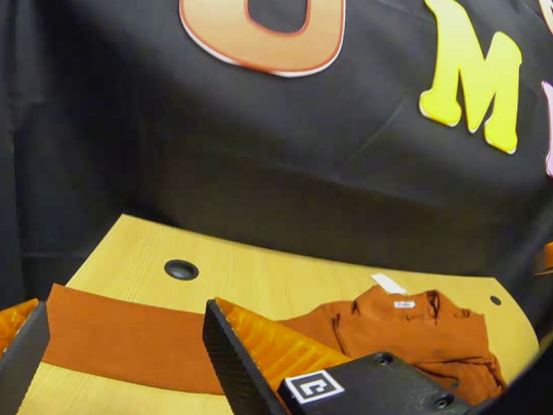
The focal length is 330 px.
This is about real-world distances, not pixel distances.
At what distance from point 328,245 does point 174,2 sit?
1.822 ft

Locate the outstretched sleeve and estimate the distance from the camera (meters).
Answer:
(122, 344), 0.287 meters

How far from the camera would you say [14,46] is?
33.4 cm

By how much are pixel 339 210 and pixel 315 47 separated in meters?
0.313

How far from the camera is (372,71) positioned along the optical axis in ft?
1.662

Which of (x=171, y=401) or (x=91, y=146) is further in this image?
(x=91, y=146)

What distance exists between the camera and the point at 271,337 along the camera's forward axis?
0.393ft

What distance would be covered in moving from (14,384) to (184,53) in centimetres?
49.7

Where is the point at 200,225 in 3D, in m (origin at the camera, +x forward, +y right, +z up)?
(0.595, -0.140, -0.039)

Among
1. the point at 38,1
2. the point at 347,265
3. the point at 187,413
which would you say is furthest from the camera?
the point at 347,265

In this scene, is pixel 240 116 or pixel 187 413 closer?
pixel 187 413

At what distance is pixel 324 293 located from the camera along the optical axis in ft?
1.788

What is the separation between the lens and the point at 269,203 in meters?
0.575

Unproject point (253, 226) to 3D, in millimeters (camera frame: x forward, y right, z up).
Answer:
(602, -41, -40)

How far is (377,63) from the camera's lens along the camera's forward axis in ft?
1.653

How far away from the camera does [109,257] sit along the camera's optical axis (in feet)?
1.396

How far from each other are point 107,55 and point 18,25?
17.3 centimetres

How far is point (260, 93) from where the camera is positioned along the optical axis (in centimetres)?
48.1
